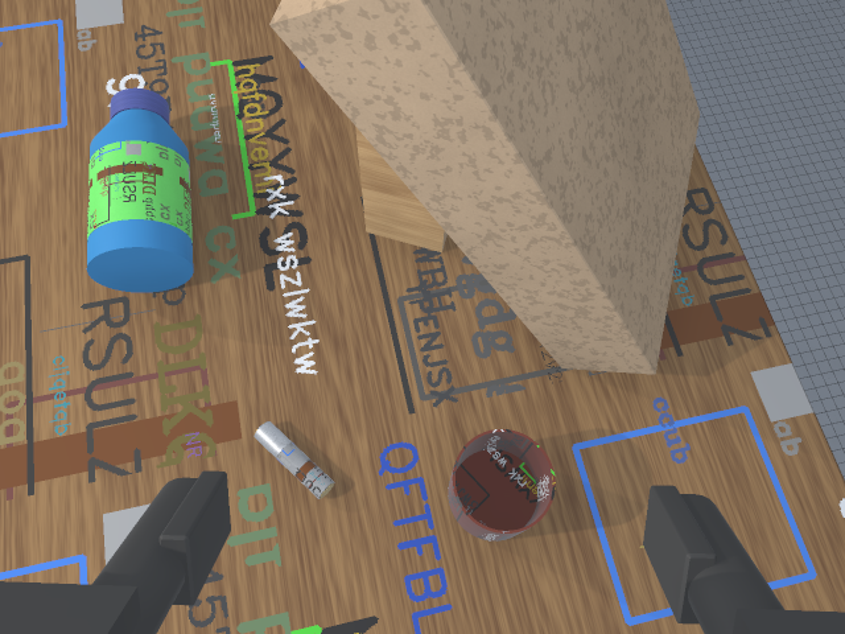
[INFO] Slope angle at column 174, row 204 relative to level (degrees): 59°
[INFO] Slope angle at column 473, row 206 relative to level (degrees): 90°
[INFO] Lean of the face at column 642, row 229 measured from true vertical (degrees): 32°
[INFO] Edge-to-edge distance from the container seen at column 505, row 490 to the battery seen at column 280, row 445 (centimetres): 5.4 cm
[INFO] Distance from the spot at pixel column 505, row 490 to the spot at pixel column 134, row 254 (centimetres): 20.7 cm
